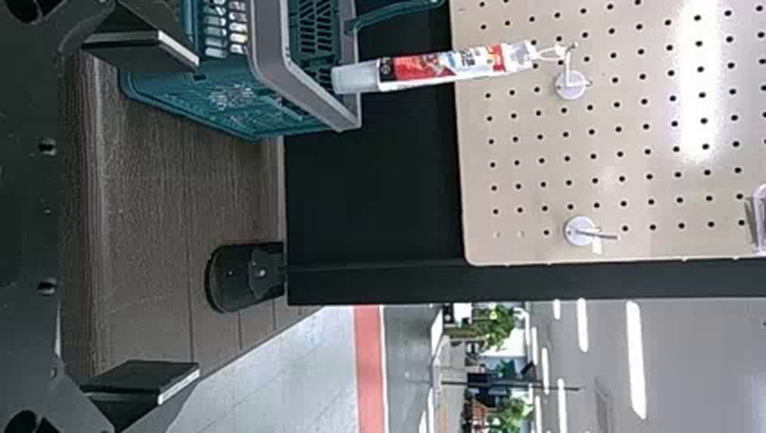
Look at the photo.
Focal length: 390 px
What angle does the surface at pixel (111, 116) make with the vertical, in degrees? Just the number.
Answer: 90
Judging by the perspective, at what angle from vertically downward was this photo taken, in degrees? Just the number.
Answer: 76
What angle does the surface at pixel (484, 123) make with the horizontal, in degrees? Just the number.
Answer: 88
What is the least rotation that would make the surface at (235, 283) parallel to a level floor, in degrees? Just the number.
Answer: 1
